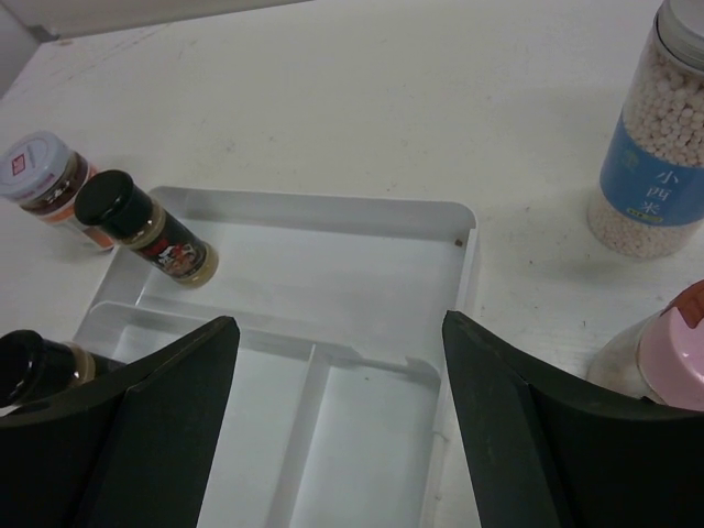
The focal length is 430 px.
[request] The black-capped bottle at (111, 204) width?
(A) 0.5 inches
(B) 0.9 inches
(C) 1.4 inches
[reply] (C)
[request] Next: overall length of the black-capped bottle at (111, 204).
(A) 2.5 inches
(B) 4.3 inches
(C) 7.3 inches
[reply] (B)
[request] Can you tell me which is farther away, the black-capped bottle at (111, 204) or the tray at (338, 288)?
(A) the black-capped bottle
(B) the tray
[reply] (B)
